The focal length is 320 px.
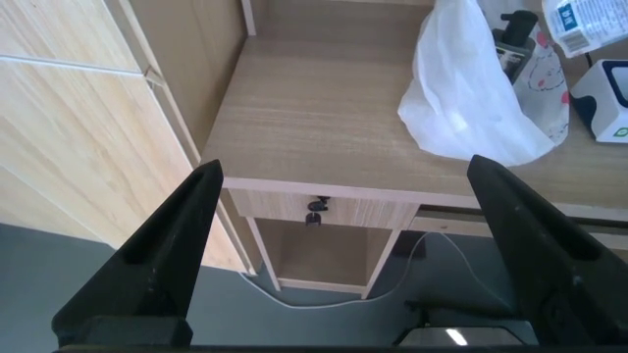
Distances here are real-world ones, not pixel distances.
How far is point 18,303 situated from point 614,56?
170.8cm

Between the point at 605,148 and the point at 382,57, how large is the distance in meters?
0.37

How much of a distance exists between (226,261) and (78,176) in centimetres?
44.6

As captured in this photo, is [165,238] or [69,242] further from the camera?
[69,242]

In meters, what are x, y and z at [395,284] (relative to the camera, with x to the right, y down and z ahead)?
(0.273, 0.340, 1.026)

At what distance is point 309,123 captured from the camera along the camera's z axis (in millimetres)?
471

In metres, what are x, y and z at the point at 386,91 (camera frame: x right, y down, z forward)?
(0.120, -0.146, 0.513)

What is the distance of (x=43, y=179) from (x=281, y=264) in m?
0.60

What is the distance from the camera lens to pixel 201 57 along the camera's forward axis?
465mm

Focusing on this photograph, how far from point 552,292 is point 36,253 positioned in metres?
1.48

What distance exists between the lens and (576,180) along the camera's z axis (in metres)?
0.42

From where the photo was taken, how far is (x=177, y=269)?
0.09 m

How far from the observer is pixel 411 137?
45.9cm

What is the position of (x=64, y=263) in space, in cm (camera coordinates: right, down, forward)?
(-86.7, 28.8, 108.7)

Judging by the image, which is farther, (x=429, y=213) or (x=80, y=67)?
(x=429, y=213)

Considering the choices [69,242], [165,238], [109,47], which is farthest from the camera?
[69,242]

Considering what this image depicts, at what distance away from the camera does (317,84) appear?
0.52 metres

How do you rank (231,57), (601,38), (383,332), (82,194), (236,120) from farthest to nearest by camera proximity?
(383,332), (82,194), (231,57), (236,120), (601,38)

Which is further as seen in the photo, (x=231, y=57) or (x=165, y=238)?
(x=231, y=57)

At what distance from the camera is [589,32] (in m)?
0.25

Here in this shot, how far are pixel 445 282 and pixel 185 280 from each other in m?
1.09

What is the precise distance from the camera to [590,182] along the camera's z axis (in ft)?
1.39

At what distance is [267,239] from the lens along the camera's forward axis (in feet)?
2.38
